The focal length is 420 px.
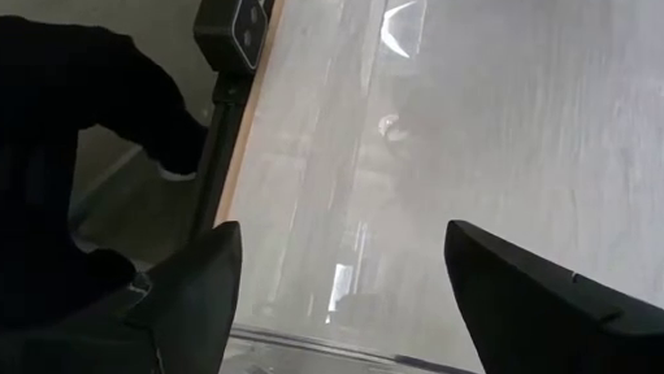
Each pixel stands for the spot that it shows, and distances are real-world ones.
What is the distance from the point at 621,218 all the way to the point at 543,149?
0.189 feet

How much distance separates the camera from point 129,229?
44.51 inches

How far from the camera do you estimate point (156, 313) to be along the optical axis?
0.062m

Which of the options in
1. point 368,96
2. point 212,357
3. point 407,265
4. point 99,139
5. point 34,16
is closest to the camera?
point 212,357

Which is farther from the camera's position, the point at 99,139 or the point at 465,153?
the point at 99,139

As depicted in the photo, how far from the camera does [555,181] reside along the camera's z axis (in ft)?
0.854

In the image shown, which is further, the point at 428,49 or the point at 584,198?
the point at 428,49

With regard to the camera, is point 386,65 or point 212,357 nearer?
point 212,357

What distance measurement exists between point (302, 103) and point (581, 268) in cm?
19.4

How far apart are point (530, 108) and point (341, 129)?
0.121 metres

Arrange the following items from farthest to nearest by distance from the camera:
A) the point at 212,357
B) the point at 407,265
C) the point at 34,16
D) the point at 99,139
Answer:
the point at 34,16 → the point at 99,139 → the point at 407,265 → the point at 212,357

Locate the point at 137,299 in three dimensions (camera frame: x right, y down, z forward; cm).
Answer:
(-3.1, 1.8, 6.6)

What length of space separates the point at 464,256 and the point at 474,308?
1.1 centimetres

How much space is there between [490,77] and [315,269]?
16.8cm

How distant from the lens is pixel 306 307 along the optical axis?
0.251 metres

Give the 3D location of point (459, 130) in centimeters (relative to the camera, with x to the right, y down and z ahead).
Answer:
(8.0, -3.6, 27.0)

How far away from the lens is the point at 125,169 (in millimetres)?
1184

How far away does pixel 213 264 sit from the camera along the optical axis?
82 millimetres

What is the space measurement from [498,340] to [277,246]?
183 millimetres

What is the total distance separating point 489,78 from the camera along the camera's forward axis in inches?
10.97

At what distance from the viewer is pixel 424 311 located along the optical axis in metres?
0.246

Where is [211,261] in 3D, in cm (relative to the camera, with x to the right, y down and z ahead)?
(-2.3, 1.4, 8.1)

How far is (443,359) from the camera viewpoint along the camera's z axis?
0.239 metres
